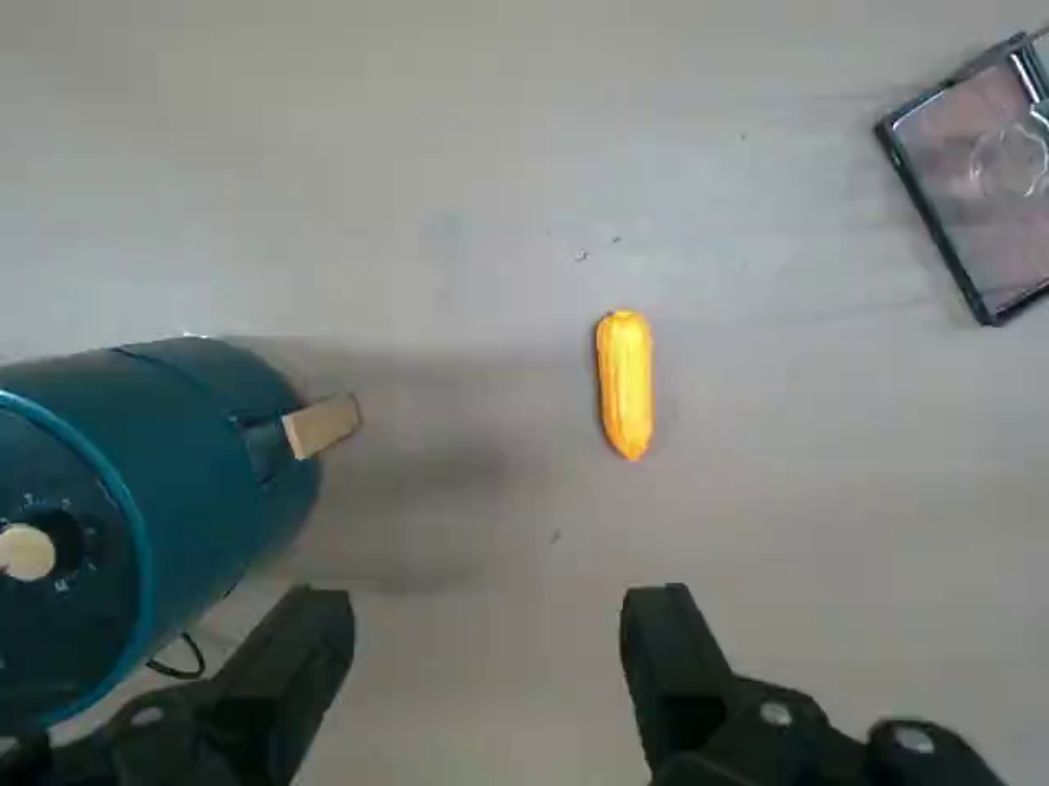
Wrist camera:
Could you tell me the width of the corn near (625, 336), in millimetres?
44 millimetres or so.
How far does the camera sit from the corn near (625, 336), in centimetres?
It's 54.3 centimetres away.
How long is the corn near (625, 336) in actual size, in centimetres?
It comes to about 12.7 centimetres.
